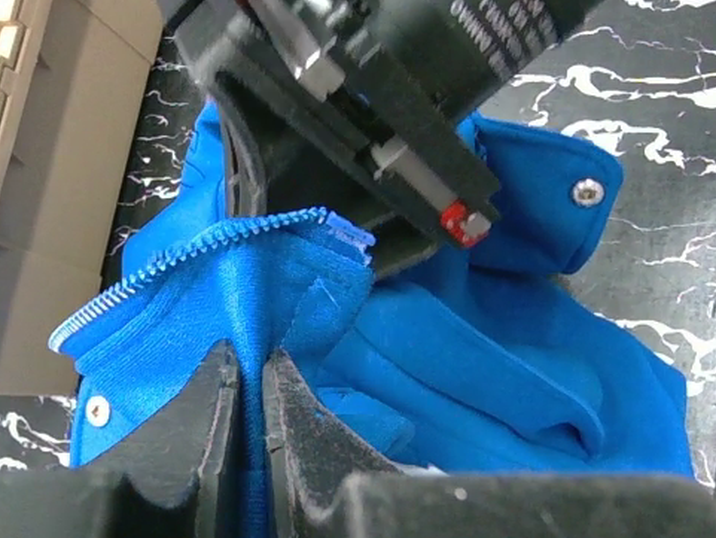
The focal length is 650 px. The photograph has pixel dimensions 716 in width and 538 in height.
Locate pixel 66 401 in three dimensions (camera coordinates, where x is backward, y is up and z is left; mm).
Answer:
(-525, -115, 252)

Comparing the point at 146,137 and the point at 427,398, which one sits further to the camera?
the point at 146,137

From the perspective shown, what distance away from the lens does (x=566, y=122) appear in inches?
17.89

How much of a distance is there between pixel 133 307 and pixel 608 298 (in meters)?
0.348

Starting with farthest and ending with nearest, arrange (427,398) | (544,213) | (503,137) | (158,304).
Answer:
1. (544,213)
2. (503,137)
3. (427,398)
4. (158,304)

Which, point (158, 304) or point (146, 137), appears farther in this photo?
point (146, 137)

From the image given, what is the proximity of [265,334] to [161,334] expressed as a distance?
0.025m

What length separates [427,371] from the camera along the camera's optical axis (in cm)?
23.6

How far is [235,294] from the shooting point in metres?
0.131

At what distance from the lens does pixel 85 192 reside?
19.81 inches

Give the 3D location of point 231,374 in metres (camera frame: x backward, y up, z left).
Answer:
(-0.118, -0.020, 0.024)

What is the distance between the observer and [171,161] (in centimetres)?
55.0

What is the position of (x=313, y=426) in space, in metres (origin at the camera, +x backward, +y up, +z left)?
(-0.094, -0.023, 0.007)

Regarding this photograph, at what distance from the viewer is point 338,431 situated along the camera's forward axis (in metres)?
0.093

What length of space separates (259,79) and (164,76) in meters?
0.481

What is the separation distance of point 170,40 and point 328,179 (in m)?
0.473

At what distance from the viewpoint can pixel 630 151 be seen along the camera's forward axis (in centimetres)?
43.7

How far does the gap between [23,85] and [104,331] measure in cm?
34.0

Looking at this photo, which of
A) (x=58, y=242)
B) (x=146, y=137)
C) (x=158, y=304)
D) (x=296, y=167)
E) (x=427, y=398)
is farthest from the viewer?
(x=146, y=137)

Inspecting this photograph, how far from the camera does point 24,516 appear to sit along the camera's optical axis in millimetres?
30

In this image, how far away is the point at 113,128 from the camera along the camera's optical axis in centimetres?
52.9

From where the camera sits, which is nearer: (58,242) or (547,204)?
(547,204)
